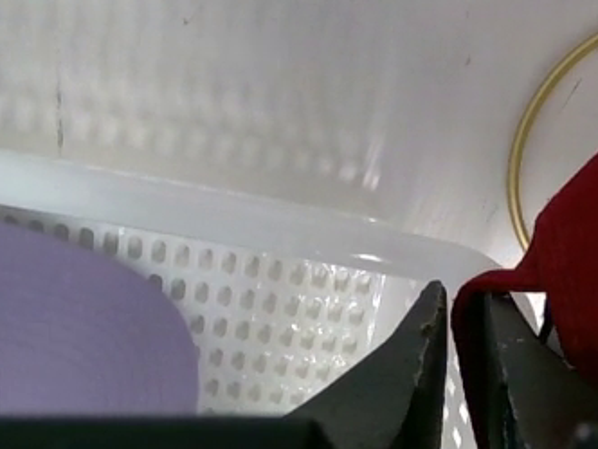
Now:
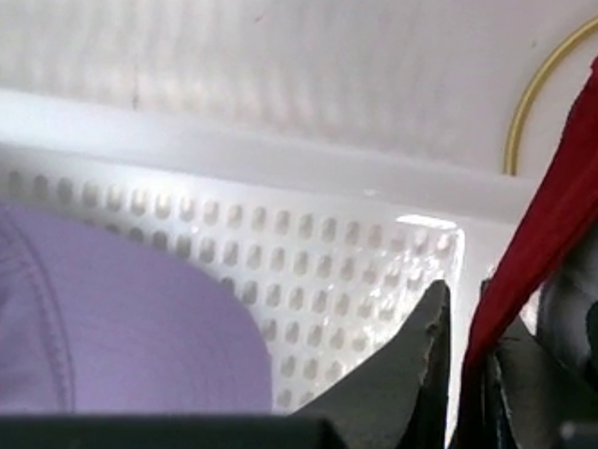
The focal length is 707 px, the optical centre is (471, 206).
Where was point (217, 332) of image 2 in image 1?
[144, 329]
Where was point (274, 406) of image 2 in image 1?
[203, 396]
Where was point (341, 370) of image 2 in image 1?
[269, 364]
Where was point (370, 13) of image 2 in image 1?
[303, 22]
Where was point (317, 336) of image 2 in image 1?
[246, 332]
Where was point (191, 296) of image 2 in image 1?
[118, 294]
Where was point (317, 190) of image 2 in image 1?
[230, 240]
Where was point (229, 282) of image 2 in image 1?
[157, 279]
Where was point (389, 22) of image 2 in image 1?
[323, 32]
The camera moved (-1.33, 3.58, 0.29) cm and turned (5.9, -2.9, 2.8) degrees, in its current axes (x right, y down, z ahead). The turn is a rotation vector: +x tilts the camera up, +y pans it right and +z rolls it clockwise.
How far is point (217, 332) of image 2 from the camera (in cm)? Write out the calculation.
In image 1: (144, 329)
Lens distortion: small
With the camera's turn undone = (144, 329) rotated by (-5.9, 2.9, -2.8) degrees = (187, 417)
Disparity in y = 417 − 332 = 85 px
Pixels from centre = 417 − 206 = 211 px
Depth = (focal length × move down − pixels from centre × move ahead) / disparity = (707 × 3.58 − 211 × 0.29) / 85 = (2531.06 − 61.19) / 85 = 2469.87 / 85 = 29.1 cm
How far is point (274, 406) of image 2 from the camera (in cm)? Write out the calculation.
In image 1: (203, 396)
Lens distortion: small
With the camera's turn undone = (203, 396) rotated by (-5.9, 2.9, -2.8) degrees = (246, 485)
Disparity in y = 485 − 406 = 79 px
Pixels from centre = 485 − 206 = 279 px
Depth = (focal length × move down − pixels from centre × move ahead) / disparity = (707 × 3.58 − 279 × 0.29) / 79 = (2531.06 − 80.91) / 79 = 2450.15 / 79 = 31.0 cm
